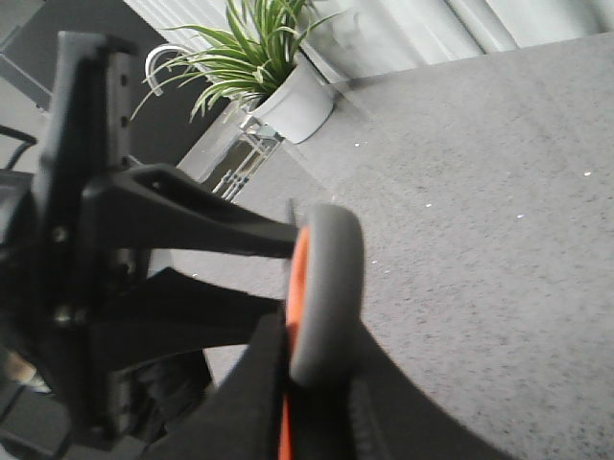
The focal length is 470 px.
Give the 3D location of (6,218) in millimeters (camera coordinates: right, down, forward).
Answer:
(-102, 0, 158)

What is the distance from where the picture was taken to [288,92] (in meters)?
1.034

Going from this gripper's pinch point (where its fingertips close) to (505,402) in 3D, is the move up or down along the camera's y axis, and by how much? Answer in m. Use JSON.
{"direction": "down", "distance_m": 0.100}

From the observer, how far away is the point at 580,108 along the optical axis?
0.492 meters

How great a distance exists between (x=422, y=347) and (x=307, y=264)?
0.377m

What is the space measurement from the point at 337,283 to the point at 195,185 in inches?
4.42

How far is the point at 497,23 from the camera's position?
66.1 cm

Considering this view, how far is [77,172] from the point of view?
6.48 inches

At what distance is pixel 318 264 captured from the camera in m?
0.083

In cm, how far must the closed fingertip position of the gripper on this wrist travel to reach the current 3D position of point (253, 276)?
71.2

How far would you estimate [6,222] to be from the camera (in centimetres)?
15.8

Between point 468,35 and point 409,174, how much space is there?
0.256 m

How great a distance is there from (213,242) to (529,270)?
327mm

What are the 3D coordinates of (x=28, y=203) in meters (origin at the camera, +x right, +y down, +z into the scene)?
(-0.096, -0.006, 0.161)

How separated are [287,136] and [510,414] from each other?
883 millimetres

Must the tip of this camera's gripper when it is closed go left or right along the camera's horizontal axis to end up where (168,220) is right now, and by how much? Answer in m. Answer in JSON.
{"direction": "left", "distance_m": 0.049}

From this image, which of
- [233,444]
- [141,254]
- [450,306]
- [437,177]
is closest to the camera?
[233,444]

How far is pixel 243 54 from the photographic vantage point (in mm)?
1016

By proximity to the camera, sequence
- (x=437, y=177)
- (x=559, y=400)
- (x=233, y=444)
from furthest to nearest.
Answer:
(x=437, y=177) > (x=559, y=400) > (x=233, y=444)

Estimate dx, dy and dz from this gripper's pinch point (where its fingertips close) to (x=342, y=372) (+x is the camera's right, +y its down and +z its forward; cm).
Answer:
(0.5, -0.4, -3.2)

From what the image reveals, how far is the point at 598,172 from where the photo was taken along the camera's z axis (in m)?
0.419

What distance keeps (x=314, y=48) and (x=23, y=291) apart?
1.095 meters

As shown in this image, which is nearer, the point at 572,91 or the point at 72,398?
the point at 72,398

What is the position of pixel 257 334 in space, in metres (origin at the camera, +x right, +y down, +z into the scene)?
(-0.011, 0.024, 0.100)

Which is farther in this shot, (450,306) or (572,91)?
(572,91)

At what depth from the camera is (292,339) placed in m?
0.098

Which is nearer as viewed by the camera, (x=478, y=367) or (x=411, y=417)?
(x=411, y=417)
